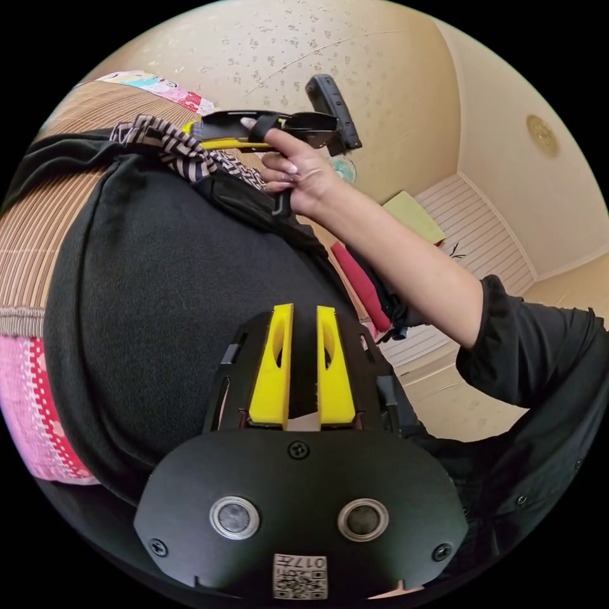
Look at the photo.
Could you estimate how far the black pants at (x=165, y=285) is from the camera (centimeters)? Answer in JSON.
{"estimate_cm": 9.5}
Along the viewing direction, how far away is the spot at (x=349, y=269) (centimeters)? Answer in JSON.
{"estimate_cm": 64.3}
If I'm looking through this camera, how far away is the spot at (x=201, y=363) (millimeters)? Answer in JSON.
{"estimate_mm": 98}
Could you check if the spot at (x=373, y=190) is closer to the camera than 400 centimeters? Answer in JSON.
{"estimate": true}
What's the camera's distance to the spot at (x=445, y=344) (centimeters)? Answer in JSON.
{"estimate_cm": 219.6}
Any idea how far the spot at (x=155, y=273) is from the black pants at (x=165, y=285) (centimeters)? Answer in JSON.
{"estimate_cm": 1.1}
